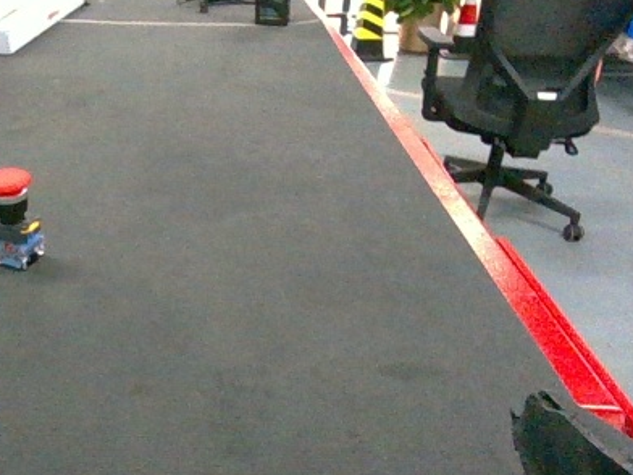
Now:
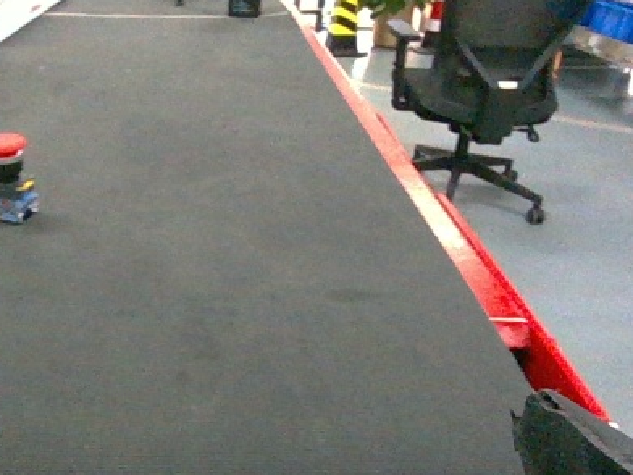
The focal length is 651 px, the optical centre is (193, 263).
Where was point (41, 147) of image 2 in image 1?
[51, 175]
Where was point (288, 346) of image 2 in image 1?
[335, 441]
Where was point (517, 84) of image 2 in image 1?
[557, 96]
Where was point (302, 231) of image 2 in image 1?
[345, 284]
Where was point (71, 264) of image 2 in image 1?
[80, 323]
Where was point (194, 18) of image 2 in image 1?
[219, 26]
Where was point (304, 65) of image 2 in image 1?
[338, 80]
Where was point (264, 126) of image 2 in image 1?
[296, 151]
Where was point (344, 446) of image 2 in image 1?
out of view
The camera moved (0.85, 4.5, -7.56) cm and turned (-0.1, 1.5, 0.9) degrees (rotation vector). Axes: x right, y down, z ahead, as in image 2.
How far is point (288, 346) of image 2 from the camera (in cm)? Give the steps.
Same point in image 1: (335, 441)
Lens distortion: small
Corrected for the turn = (335, 441) rotated by (0.1, -1.5, -0.9) degrees = (320, 437)
Disparity in y = 437 - 346 = 91 px
Pixels from centre = 437 - 263 = 174 px
Depth = (focal length * move down - pixels from centre * move ahead) / disparity = (651 * 4.5 - 174 * (-7.56)) / 91 = (2929.5 - (-1315.44)) / 91 = 4244.94 / 91 = 46.6 cm
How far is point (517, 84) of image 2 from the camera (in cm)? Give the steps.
Same point in image 1: (557, 96)
Lens distortion: small
Corrected for the turn = (557, 96) rotated by (0.1, -1.5, -0.9) degrees = (532, 92)
Disparity in x = 532 - 517 = 15 px
Pixels from centre = 532 - 193 = 339 px
Depth = (focal length * move right - pixels from centre * move ahead) / disparity = (651 * 0.85 - 339 * (-7.56)) / 15 = (553.35 - (-2562.84)) / 15 = 3116.19 / 15 = 207.7 cm
